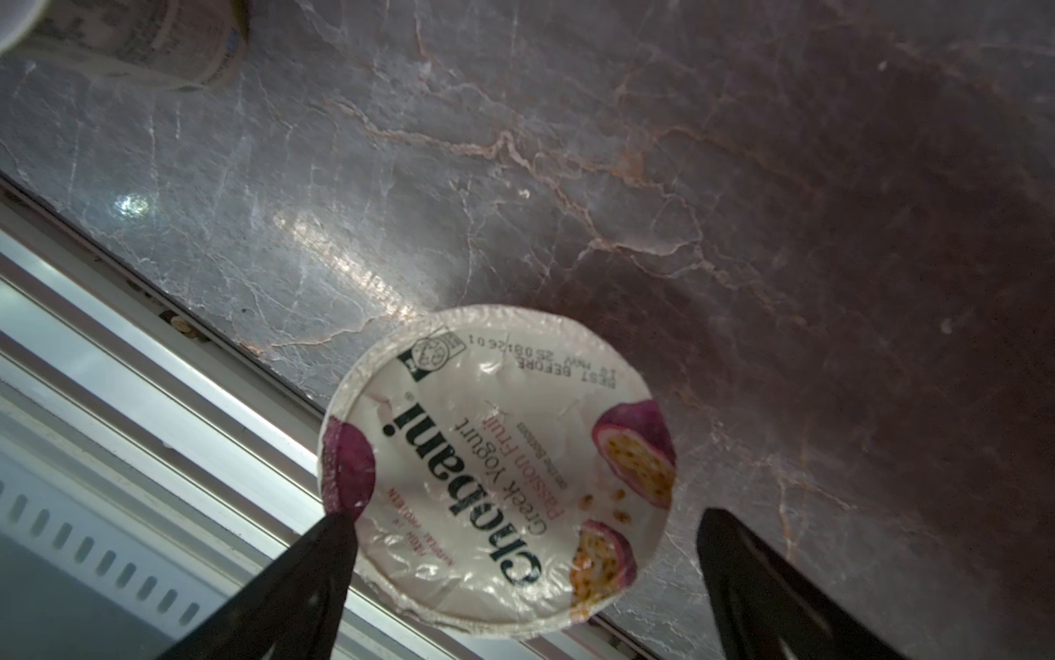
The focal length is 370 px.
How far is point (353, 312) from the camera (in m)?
0.149
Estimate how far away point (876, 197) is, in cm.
13.4
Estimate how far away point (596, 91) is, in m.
0.129
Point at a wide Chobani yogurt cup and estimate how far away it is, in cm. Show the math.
Pixel: (496, 450)
Endpoints: (421, 318), (574, 622)
Span in the image = √((574 − 421)² + (622 − 318)²) = 340 px
True span ≈ 9.3 cm
Depth = focal length × true span ÷ span in the image = 370 × 9.3 ÷ 340 = 10.1 cm
